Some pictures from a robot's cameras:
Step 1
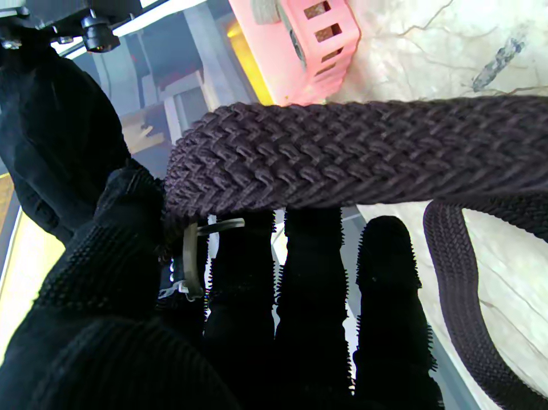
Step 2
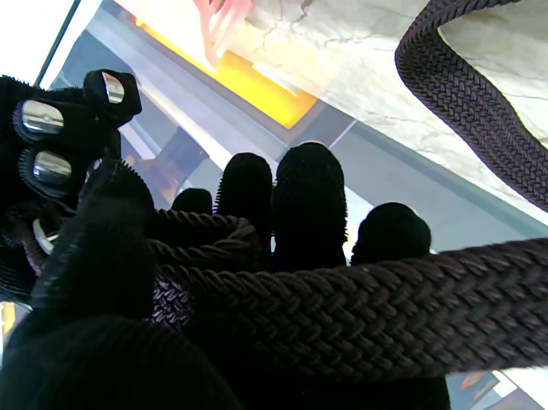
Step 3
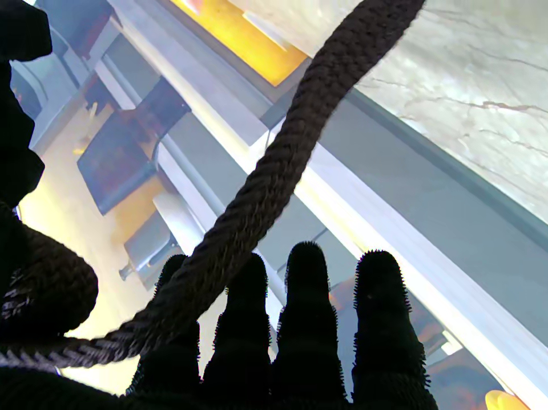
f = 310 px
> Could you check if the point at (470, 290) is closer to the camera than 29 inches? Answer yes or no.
Yes
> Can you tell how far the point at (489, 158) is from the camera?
12.3 inches
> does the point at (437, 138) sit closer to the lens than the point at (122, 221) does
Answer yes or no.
Yes
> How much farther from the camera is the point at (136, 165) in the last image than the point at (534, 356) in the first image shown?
11.7 inches
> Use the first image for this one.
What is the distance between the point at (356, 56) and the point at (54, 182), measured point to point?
11.6 inches
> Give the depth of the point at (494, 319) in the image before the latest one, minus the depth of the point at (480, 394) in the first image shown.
-11.9 inches
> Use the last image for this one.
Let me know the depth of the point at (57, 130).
26.2 inches
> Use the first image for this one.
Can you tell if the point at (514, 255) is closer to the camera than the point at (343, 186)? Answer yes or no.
No
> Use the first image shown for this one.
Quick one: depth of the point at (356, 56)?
12.8 inches
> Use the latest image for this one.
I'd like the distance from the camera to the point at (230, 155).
18.7 inches
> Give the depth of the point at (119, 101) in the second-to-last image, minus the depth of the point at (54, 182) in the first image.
-0.9 inches
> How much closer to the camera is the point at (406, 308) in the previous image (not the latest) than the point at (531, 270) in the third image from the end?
5.7 inches
